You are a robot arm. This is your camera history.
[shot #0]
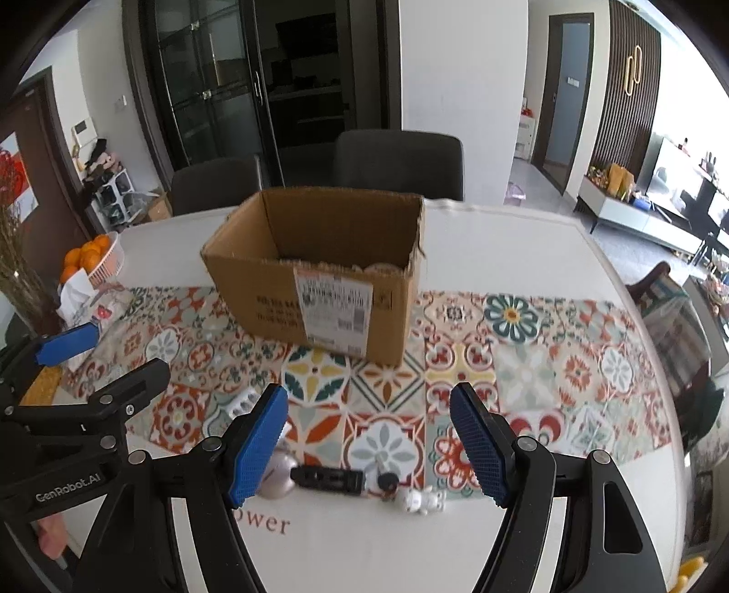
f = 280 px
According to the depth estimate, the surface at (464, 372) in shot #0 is 33.7 cm from the camera.
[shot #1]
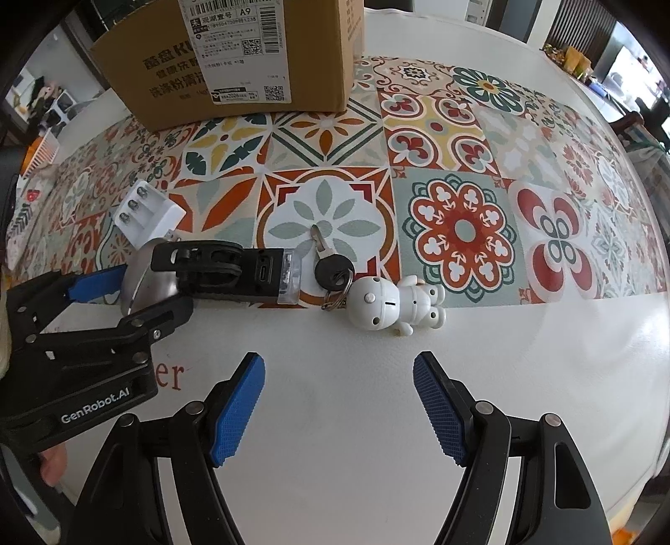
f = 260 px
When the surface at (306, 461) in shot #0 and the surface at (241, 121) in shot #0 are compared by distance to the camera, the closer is the surface at (306, 461) in shot #0.
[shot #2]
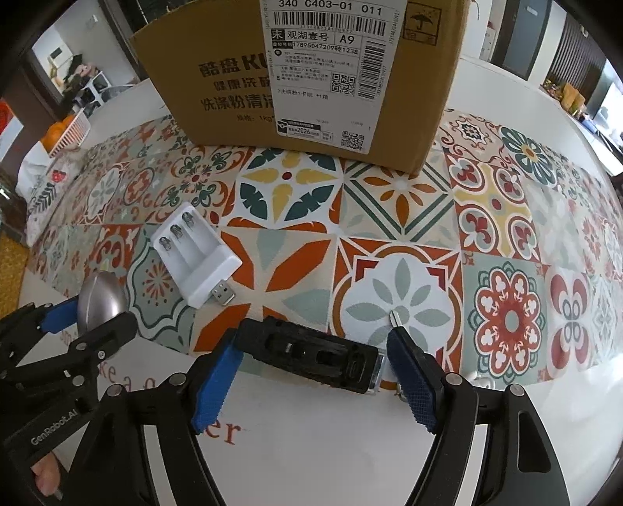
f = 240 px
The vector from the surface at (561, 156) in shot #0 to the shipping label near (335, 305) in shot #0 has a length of 393.5 cm.
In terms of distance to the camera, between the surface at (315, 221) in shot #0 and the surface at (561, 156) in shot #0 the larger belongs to the surface at (561, 156) in shot #0.
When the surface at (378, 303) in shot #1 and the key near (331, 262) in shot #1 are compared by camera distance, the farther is the key near (331, 262) in shot #1.
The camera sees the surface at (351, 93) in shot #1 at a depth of 19.1 cm.
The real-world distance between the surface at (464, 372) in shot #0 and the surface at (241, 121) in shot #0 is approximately 174.2 cm.
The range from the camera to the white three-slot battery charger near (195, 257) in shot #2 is 16.2 cm.
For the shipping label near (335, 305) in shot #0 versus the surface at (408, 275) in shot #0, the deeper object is the shipping label near (335, 305) in shot #0.
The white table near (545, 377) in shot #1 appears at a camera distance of 12.6 cm.
